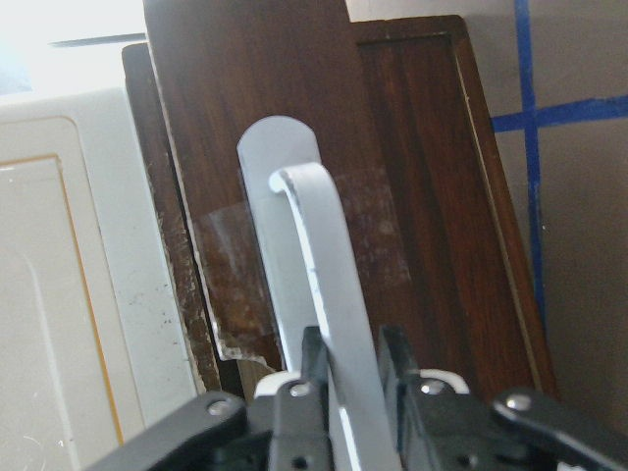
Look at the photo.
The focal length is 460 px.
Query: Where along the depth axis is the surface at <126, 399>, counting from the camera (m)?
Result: 0.225
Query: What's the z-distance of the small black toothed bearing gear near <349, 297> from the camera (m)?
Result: Not visible
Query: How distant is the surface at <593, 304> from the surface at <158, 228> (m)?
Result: 0.233
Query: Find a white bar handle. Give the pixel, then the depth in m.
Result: <318, 245>, 0.138m
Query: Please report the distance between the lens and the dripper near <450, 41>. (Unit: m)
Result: Not in this picture
